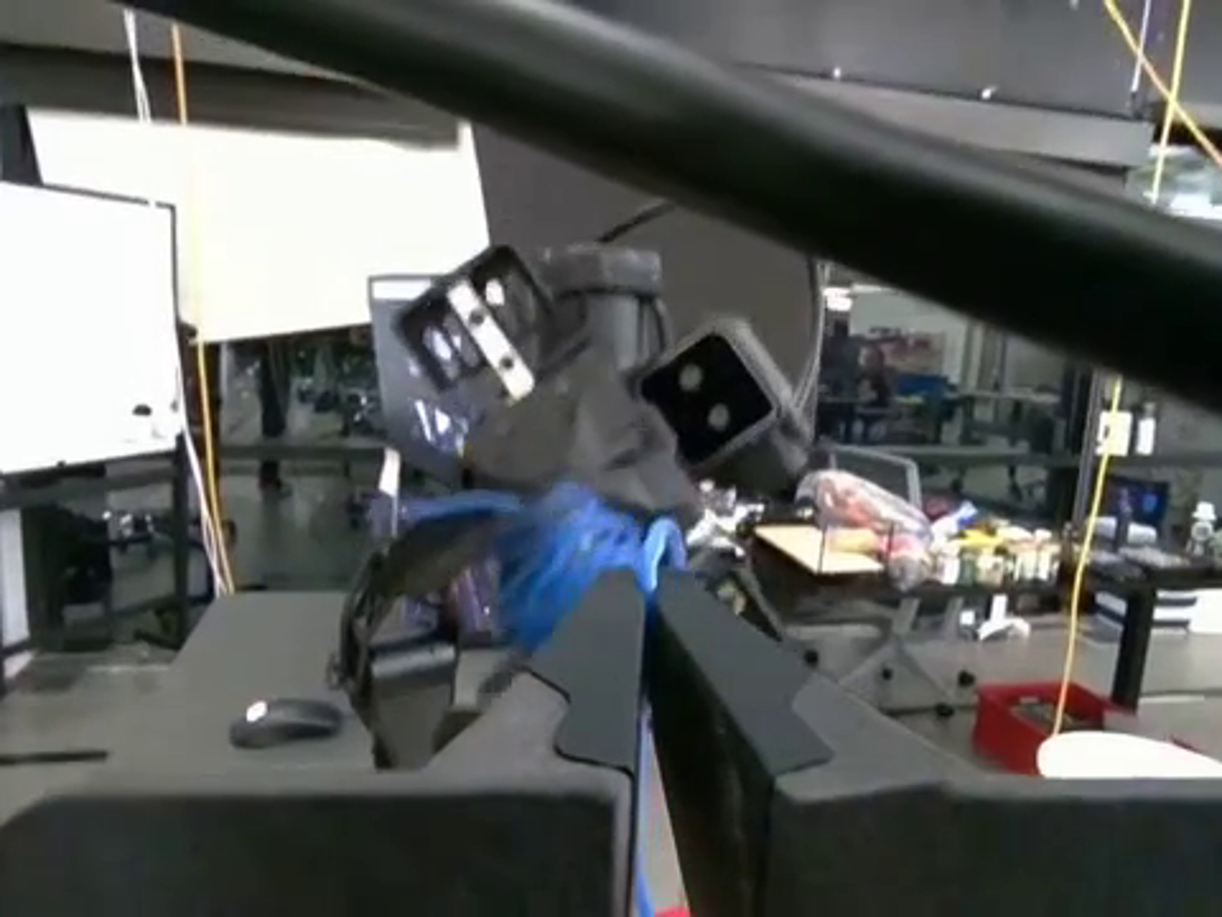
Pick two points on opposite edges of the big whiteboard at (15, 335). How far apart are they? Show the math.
Physical size ≈ 86.1 cm
Edges: (2, 185), (27, 469)
Size in pixels = √((27 − 2)² + (469 − 185)²) = 285 px
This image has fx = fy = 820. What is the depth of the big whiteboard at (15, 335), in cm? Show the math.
Distance = focal length × physical size / size in pixels = 820 × 86.1 / 285 = 247.7 cm
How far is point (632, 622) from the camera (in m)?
0.08
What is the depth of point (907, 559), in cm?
227.1
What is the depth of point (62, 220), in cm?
257.9
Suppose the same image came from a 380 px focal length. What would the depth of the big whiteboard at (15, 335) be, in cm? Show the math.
Distance = focal length × physical size / size in pixels = 380 × 86.1 / 285 = 114.8 cm
